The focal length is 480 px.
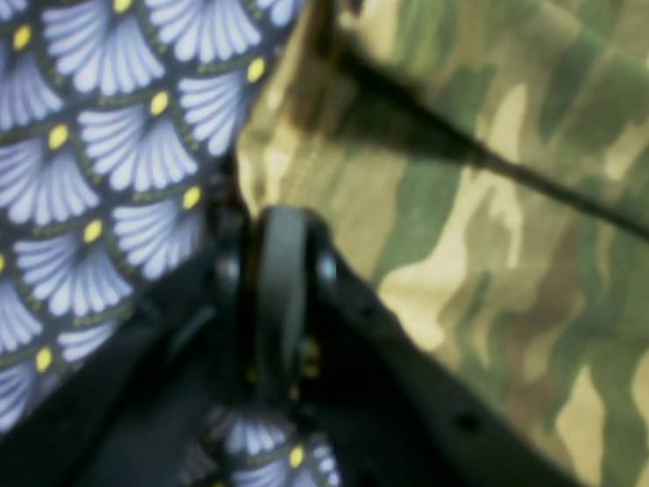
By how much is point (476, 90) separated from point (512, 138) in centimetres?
1.7

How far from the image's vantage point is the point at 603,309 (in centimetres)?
14.4

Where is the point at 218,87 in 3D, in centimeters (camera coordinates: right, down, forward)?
(-2.9, -4.2, 12.8)

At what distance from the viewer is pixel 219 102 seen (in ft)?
0.42

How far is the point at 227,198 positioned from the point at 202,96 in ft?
0.09

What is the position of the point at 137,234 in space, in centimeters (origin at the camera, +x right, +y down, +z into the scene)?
(-5.1, -0.3, 12.5)

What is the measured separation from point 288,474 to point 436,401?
0.283ft

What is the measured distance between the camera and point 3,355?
11.8 cm

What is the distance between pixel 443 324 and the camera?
0.13m

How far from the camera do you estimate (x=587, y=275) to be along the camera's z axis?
142 millimetres

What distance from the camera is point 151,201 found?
0.412 ft

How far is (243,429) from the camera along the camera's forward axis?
0.13 m

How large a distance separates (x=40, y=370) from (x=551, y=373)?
0.467ft

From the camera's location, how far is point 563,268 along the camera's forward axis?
5.50 inches

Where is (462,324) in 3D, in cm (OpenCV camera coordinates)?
(3.6, 2.2, 13.2)

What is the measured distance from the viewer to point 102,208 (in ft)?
0.40

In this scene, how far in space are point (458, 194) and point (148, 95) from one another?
0.284 feet

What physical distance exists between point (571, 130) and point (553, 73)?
0.052 feet
